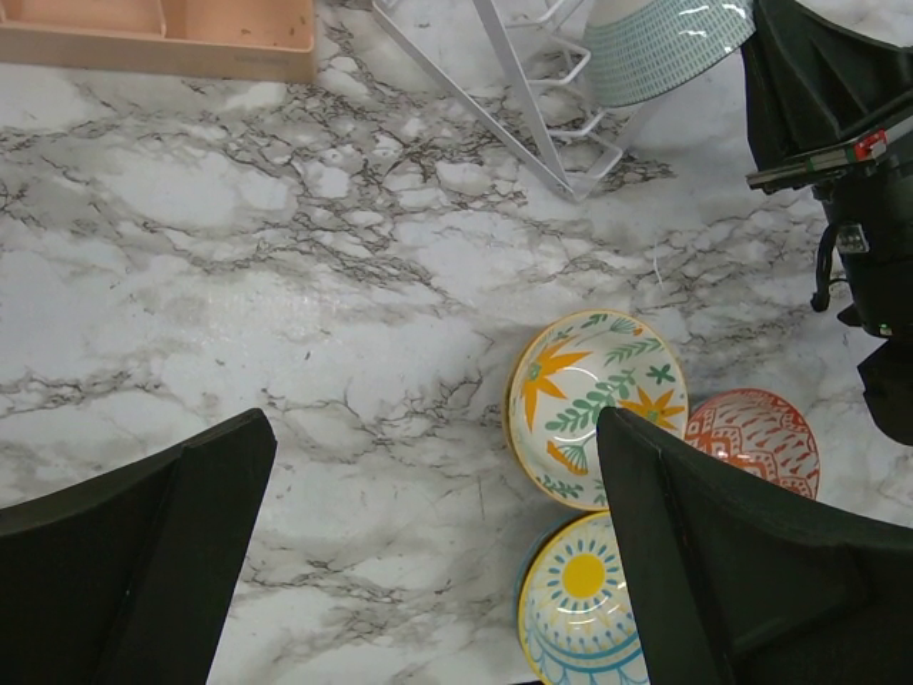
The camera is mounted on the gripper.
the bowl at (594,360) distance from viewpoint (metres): 0.39
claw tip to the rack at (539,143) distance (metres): 0.31
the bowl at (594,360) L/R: right
